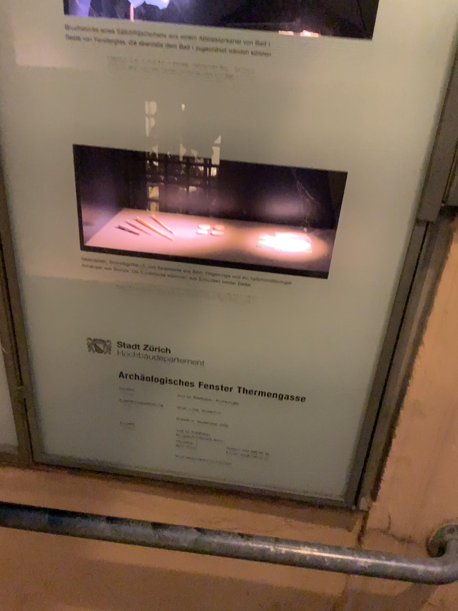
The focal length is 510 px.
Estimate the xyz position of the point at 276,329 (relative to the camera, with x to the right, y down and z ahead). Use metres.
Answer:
(0.07, 0.05, 0.78)

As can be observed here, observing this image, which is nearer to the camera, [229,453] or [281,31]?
[281,31]

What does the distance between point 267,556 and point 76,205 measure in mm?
656

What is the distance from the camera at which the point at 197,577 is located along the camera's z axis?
108 centimetres

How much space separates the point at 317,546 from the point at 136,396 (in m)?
0.44

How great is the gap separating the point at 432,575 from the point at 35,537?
0.78 m

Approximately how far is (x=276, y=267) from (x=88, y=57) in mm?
370

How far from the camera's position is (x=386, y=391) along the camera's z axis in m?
0.81

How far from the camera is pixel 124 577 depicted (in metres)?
1.10

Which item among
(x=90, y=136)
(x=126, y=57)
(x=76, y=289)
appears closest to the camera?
(x=126, y=57)

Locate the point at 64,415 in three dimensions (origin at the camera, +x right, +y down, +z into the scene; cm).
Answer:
(-29, 21, 91)

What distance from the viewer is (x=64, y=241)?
0.75m

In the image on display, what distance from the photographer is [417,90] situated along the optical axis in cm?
60

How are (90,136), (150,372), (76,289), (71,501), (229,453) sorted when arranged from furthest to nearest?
(71,501) > (229,453) > (150,372) > (76,289) > (90,136)

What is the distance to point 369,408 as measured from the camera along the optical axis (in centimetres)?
81

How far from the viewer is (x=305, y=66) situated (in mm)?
606

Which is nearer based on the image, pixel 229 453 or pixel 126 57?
pixel 126 57

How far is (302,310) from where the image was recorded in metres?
0.76

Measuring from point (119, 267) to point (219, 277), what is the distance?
0.50 ft

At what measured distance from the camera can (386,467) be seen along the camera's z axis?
2.90 ft

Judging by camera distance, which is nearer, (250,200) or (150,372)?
(150,372)

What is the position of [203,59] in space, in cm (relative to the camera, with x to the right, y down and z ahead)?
(-3, -29, 62)

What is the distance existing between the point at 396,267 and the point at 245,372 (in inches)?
11.2
